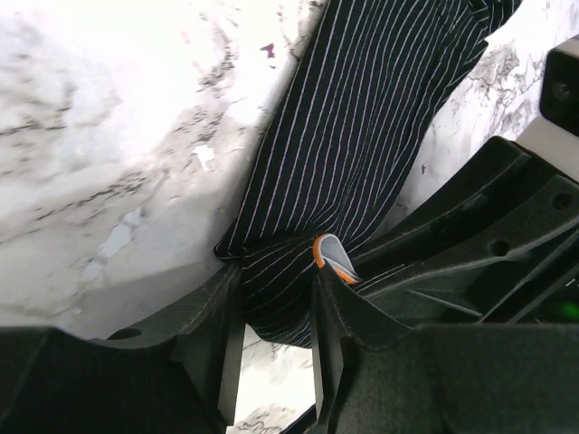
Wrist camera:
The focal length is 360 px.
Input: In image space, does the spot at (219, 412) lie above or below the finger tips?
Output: below
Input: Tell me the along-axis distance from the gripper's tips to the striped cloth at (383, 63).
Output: about 8.6 cm
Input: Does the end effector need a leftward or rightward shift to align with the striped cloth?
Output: right
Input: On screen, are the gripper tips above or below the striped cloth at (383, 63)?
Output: below
